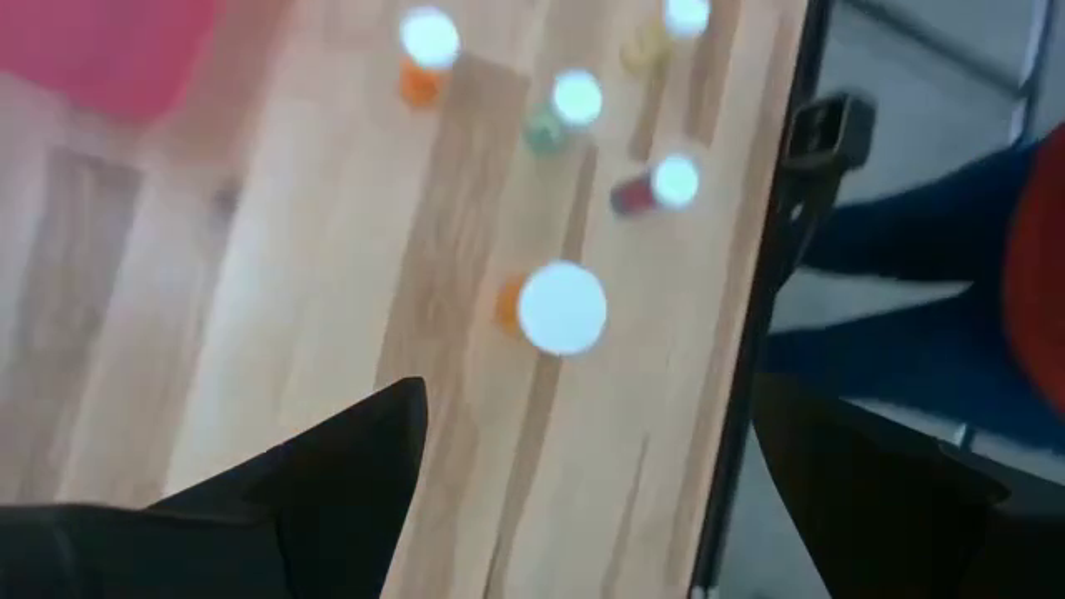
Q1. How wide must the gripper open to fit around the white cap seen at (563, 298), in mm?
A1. 45 millimetres

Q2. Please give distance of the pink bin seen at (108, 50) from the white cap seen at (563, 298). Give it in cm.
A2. 25.7 centimetres

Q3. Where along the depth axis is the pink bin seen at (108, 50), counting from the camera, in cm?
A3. 26.5 centimetres

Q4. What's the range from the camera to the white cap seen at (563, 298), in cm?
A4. 26.0 centimetres

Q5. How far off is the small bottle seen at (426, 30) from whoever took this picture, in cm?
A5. 24.4 centimetres

